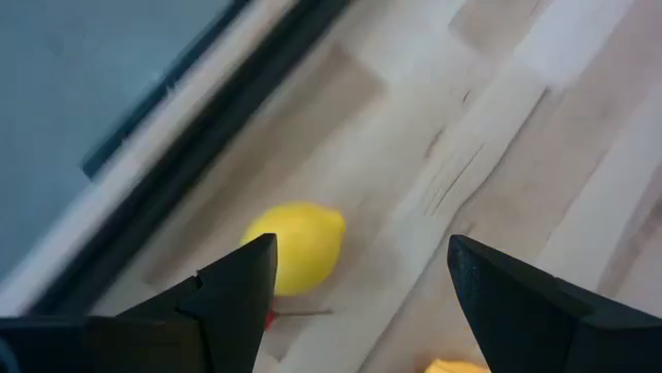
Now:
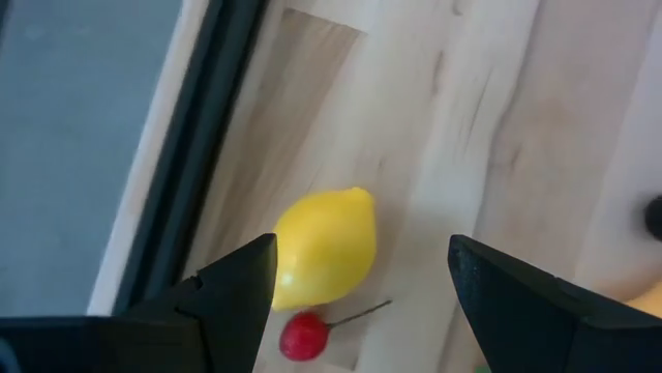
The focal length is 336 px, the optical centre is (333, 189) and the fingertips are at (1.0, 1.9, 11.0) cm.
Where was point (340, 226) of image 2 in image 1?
[313, 237]
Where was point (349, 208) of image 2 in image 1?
[324, 225]
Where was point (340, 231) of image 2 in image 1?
[311, 241]
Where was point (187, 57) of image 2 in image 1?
[243, 53]
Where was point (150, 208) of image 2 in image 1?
[155, 172]
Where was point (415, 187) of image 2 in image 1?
[382, 228]
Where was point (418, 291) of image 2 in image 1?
[357, 309]
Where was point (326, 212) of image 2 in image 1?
[306, 222]
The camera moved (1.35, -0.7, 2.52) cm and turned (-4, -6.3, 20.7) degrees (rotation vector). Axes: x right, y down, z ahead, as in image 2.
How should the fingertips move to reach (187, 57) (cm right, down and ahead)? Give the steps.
In image 1: (243, 53)
Lens distortion: small
Without the rotation = (243, 53) rotated by (4, 6.3, -20.7) degrees = (233, 65)
Shift in x = 233 − 187 = 46 px
Pixels from centre = 233 − 333 = -100 px
Depth = (focal length × move right − pixels from centre × move ahead) / shift = (336 × 1.35 − (-100) × 2.52) / 46 = (453.6 − (-252)) / 46 = 705.6 / 46 = 15.3 cm
Right of the camera = (x − centre x) × depth / focal length = (187 − 333) × 15.3 / 336 = -6.6 cm
Down from the camera = (y − centre y) × depth / focal length = (57 − 189) × 15.3 / 336 = -6.0 cm
From the fingertips = (right, down, depth) − fingertips = (-6.6, -6.0, 15.3) − (1.0, 1.9, 11.0) = (-7.6, -7.9, 4.3) cm
Would the fingertips close on that exact spot? no
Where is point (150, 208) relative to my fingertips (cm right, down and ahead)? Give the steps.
In image 1: (155, 172)
Lens distortion: small
Without the rotation = (155, 172) rotated by (4, 6.3, -20.7) degrees = (200, 205)
Shift in x = 200 − 150 = 50 px
Pixels from centre = 200 − 333 = -133 px
Depth = (focal length × move right − pixels from centre × move ahead) / shift = (336 × 1.35 − (-133) × 2.52) / 50 = (453.6 − (-335.16)) / 50 = 788.76 / 50 = 15.8 cm
Right of the camera = (x − centre x) × depth / focal length = (150 − 333) × 15.8 / 336 = -8.6 cm
Down from the camera = (y − centre y) × depth / focal length = (208 − 189) × 15.8 / 336 = 0.9 cm
From the fingertips = (right, down, depth) − fingertips = (-8.6, 0.9, 15.8) − (1.0, 1.9, 11.0) = (-9.6, -1.0, 4.8) cm
Would the fingertips close on that exact spot? no
